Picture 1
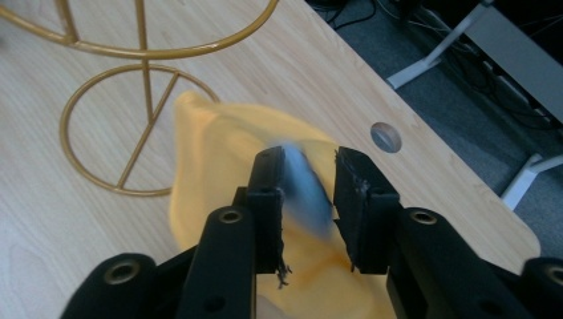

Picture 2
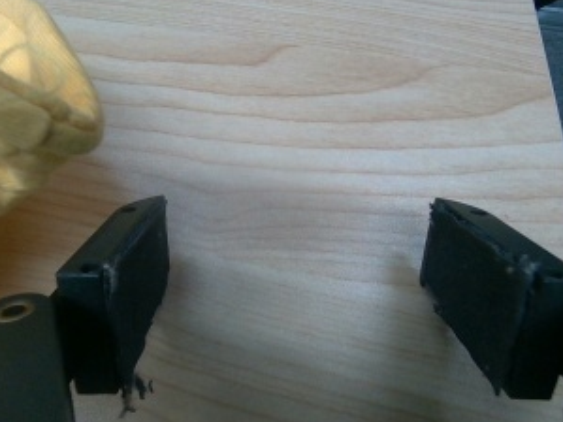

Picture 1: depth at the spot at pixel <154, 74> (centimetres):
33.3
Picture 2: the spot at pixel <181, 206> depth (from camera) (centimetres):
12.7
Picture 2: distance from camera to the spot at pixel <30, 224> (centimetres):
12.5
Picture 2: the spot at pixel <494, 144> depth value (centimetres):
14.2
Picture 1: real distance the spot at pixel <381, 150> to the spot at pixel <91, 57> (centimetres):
36.7
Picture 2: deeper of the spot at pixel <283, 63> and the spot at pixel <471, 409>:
spot at pixel <283, 63>
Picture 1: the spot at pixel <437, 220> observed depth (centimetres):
6.8
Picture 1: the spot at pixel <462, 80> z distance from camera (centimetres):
158.6
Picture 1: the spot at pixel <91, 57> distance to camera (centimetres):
31.8
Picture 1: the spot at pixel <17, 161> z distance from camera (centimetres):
25.0
